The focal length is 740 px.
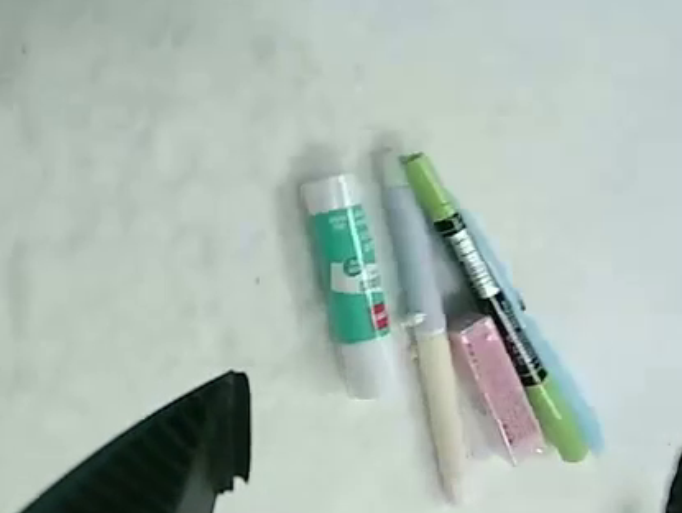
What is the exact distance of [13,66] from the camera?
0.24 metres

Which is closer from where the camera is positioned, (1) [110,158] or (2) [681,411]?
(1) [110,158]

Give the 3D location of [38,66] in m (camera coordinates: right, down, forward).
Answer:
(-0.100, -0.063, 0.243)

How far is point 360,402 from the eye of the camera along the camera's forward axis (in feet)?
0.92

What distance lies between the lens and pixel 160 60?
10.10 inches

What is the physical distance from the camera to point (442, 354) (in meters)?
0.28

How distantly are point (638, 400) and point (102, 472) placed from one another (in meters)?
0.28

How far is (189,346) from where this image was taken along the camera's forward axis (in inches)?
10.17

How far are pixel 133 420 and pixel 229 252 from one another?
2.66 inches

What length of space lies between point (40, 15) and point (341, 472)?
19.2cm

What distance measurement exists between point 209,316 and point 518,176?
0.14 m

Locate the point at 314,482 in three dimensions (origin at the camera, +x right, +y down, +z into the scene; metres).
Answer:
(-0.010, 0.085, 0.274)

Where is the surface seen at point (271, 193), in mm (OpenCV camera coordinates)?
(-25, -23, 269)

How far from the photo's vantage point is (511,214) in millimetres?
303

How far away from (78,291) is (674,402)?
9.94 inches

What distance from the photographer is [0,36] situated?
239 millimetres

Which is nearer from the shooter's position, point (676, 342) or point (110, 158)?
point (110, 158)

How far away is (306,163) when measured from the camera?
274mm

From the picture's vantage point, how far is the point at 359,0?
11.10 inches

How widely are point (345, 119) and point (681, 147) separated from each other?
0.499 feet
